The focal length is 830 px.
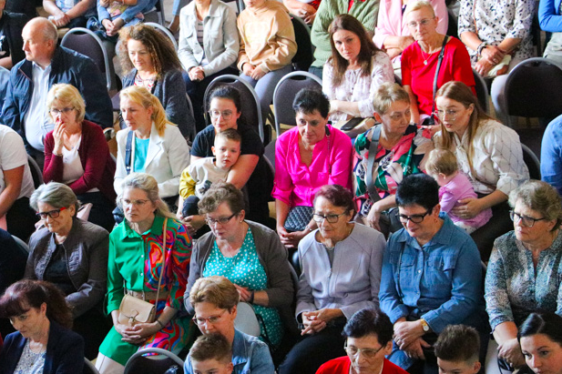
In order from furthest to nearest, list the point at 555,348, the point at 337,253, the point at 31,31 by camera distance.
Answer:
1. the point at 31,31
2. the point at 337,253
3. the point at 555,348

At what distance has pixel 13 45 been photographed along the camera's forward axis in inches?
227

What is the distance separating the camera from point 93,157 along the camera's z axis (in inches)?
174

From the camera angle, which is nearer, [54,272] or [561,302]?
[561,302]

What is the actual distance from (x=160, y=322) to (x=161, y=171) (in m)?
1.03

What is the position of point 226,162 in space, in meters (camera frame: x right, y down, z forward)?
(-0.26, -0.12, 4.01)

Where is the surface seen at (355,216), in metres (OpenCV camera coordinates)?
(0.35, 0.14, 3.98)

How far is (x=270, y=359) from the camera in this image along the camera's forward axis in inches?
118

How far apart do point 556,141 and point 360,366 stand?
1.55 metres

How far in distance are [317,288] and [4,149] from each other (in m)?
1.95

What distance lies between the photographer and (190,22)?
17.5 feet

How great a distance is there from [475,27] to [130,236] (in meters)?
2.53

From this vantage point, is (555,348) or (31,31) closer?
(555,348)

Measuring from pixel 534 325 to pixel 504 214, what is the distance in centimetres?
108

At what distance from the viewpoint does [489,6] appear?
16.1ft

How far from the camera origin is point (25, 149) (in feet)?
16.0

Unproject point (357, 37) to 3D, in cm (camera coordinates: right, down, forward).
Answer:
(41, -80, 447)

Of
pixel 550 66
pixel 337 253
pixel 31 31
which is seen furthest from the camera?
pixel 31 31

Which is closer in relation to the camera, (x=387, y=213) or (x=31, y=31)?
(x=387, y=213)

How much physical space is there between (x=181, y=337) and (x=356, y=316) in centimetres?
103

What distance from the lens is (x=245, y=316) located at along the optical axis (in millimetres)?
3335

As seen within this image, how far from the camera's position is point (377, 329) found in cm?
281

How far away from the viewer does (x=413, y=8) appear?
14.5 ft
